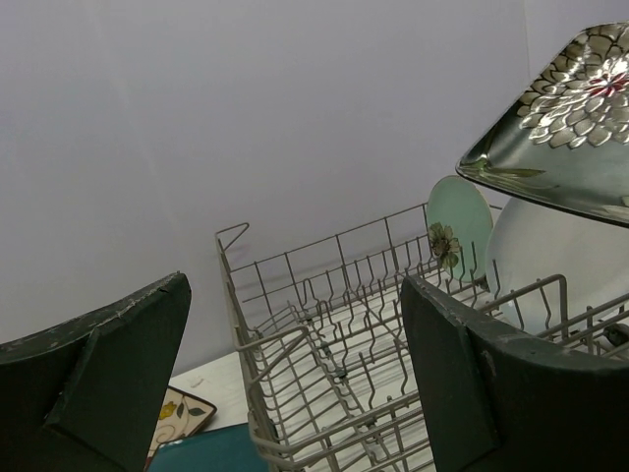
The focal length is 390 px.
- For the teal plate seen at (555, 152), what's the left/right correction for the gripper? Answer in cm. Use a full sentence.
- The lateral shift required before the jaws line up with the teal plate seen at (555, 152) is 19.0 cm to the right.
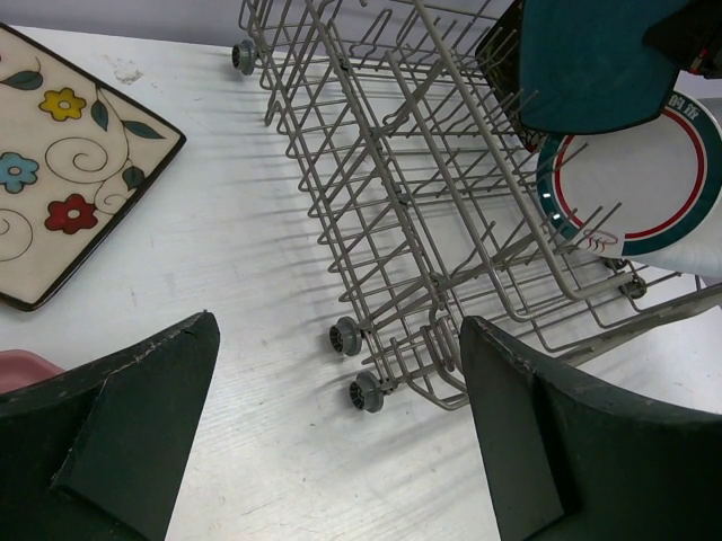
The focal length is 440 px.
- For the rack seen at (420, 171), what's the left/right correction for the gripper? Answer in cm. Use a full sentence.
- The lateral shift required before the jaws line up with the rack seen at (420, 171) is 8.7 cm to the right.
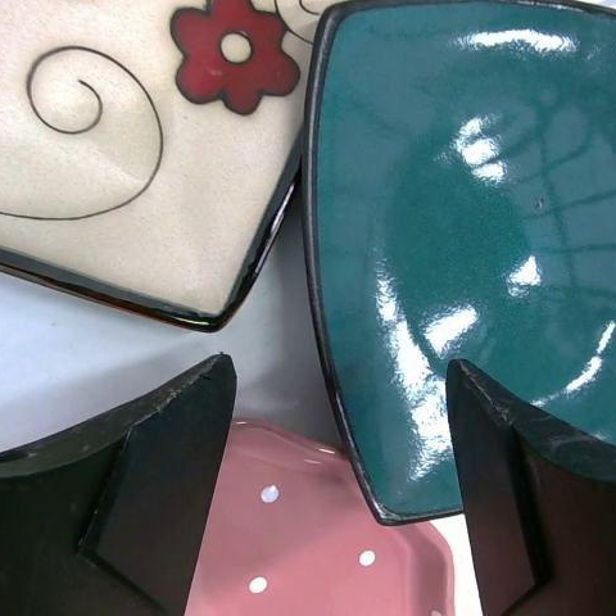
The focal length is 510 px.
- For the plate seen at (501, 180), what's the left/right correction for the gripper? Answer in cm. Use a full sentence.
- The lateral shift required before the jaws line up with the plate seen at (501, 180) is 5.9 cm to the right.
